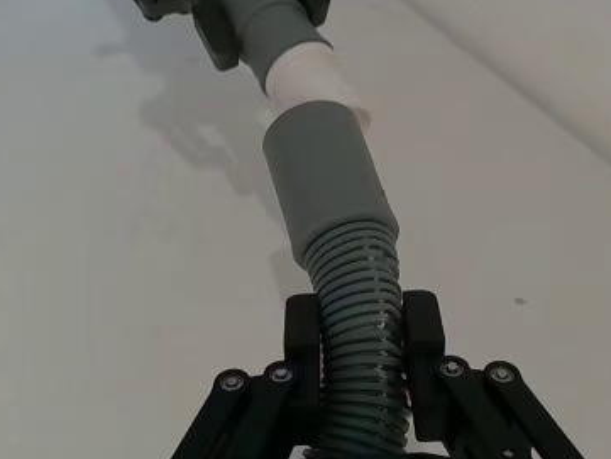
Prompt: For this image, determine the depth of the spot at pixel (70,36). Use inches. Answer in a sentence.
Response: In this image, the depth of the spot at pixel (70,36) is roughly 16.8 in.

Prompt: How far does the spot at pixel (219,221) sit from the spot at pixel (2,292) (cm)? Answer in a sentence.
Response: Between the spot at pixel (2,292) and the spot at pixel (219,221), the distance is 10.2 cm.

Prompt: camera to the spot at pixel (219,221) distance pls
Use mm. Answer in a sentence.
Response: From the lens, the spot at pixel (219,221) is about 333 mm away.

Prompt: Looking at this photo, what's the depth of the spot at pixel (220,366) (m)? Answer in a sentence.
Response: The depth of the spot at pixel (220,366) is 0.276 m.

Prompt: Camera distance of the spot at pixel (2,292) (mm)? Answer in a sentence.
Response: From the lens, the spot at pixel (2,292) is about 290 mm away.

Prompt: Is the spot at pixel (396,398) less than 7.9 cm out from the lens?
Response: no

